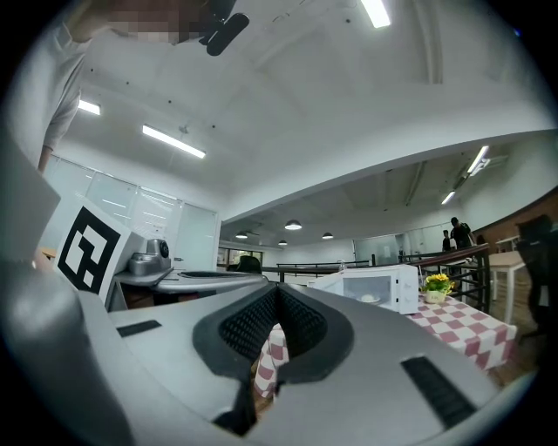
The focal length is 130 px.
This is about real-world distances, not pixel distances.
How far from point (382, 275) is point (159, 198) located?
3.804 m

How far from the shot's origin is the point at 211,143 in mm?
2643

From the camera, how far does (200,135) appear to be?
2.428 m

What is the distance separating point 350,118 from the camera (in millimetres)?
1736

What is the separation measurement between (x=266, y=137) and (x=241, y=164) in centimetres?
101.7

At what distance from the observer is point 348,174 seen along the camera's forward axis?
1598mm

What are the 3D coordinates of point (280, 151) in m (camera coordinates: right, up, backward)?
(0.001, 1.537, -2.671)

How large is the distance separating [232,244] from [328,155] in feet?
17.603

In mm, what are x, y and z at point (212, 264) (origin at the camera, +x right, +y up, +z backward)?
(-1720, -1097, -3017)

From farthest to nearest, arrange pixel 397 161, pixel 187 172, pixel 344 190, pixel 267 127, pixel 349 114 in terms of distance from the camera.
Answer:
1. pixel 344 190
2. pixel 187 172
3. pixel 267 127
4. pixel 349 114
5. pixel 397 161

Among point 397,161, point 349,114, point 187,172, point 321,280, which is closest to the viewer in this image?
point 321,280

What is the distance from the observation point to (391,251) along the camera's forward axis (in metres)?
4.537

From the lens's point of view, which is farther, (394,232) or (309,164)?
(394,232)

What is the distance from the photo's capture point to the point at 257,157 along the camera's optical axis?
10.408ft

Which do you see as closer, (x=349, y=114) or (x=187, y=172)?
(x=349, y=114)

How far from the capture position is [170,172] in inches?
101.50

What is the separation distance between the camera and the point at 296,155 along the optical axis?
2.334 meters

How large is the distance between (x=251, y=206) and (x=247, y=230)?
11.056ft

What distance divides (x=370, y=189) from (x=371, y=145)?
10.476 feet

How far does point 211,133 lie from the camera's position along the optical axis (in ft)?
8.075

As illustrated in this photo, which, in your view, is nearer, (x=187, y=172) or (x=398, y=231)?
(x=187, y=172)

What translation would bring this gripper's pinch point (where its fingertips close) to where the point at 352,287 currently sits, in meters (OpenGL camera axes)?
(0.454, -0.355, -0.594)

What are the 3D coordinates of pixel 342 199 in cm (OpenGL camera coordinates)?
(236.0, 84.4, -468.7)

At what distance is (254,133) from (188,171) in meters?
1.988

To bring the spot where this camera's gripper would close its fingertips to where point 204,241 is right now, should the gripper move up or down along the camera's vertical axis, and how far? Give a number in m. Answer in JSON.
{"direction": "down", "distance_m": 0.466}

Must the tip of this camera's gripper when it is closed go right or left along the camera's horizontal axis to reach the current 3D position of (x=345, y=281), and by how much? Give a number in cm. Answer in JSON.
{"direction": "right", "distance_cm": 41.2}

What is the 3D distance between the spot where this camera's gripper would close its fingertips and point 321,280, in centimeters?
50.5
